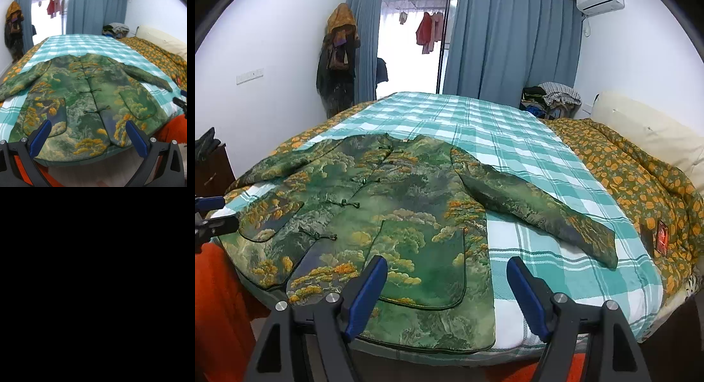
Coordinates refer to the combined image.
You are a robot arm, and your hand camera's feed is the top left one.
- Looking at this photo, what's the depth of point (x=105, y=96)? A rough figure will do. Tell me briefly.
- Point (x=105, y=96) is at a depth of 31 cm.
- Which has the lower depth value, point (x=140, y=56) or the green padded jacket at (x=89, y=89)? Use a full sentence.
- Between the green padded jacket at (x=89, y=89) and point (x=140, y=56), the nearer to the camera turns out to be the green padded jacket at (x=89, y=89).
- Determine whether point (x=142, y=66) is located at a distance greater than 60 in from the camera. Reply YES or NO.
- NO
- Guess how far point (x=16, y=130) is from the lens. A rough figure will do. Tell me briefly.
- The camera sees point (x=16, y=130) at a depth of 16 cm.
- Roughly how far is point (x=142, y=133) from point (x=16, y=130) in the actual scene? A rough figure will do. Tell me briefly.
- The estimated distance from point (x=16, y=130) to point (x=142, y=133) is 29 cm.
